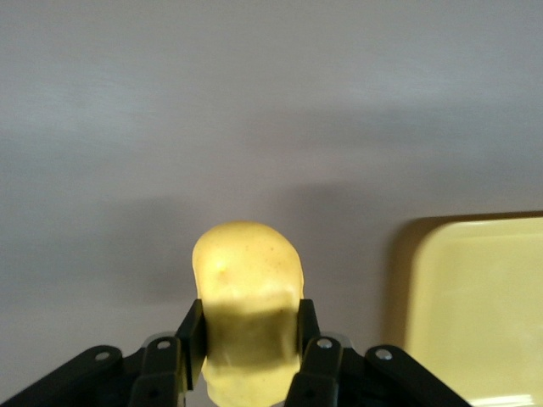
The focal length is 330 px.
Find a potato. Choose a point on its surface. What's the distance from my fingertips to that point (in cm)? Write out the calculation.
Where the fingertips would meet: pixel (253, 331), depth ≈ 16.4 cm
Potato: pixel (248, 267), depth ≈ 14.2 cm
Forward = object depth - fingertip depth = 14.2 - 16.4 = -2.2 cm
Right of the fingertips ≈ -0.1 cm
Down from the fingertips ≈ -3.6 cm
Total distance = sqrt(forward^2 + right^2 + down^2) = sqrt((-2.2)^2 + (-0.1)^2 + (-3.6)^2) = 4.2 cm
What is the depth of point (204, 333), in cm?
14.8
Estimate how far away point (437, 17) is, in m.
0.254
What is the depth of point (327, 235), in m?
0.292
